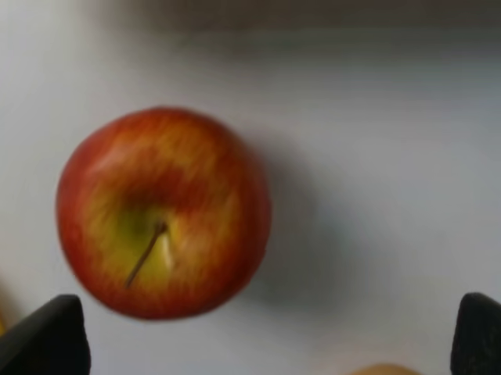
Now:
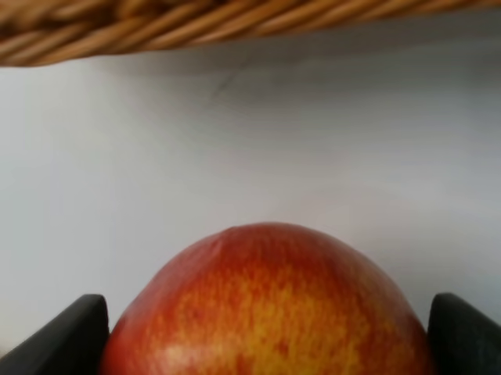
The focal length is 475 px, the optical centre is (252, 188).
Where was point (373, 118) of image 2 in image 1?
[299, 85]
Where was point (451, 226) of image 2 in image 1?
[359, 180]
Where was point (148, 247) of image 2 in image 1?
hidden
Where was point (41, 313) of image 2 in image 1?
[14, 237]
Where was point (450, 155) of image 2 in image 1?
[360, 120]
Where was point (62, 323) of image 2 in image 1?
on the gripper
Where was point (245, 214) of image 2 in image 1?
hidden
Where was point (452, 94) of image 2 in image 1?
[363, 70]
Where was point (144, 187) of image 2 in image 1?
hidden
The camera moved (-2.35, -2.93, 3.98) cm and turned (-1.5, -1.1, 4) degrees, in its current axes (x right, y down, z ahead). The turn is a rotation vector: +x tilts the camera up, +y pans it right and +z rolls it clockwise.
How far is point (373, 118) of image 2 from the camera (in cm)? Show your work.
Same point in image 1: (299, 85)
Lens distortion: small
Without the rotation = (299, 85) rotated by (1.5, 1.1, -4) degrees = (301, 68)
Shift in x = 301 - 373 = -72 px
Pixels from centre = 301 - 252 = 49 px
Depth = (focal length × move right - pixels from centre × move ahead) / shift = (475 × (-2.35) - 49 × 3.98) / (-72) = (-1116.25 - 195.02) / (-72) = -1311.27 / (-72) = 18.2 cm
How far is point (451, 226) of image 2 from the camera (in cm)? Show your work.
Same point in image 1: (359, 180)
Lens distortion: small
Without the rotation = (359, 180) rotated by (1.5, 1.1, -4) degrees = (367, 160)
Shift in x = 367 - 451 = -84 px
Pixels from centre = 367 - 252 = 115 px
Depth = (focal length × move right - pixels from centre × move ahead) / shift = (475 × (-2.35) - 115 × 3.98) / (-84) = (-1116.25 - 457.7) / (-84) = -1573.95 / (-84) = 18.7 cm
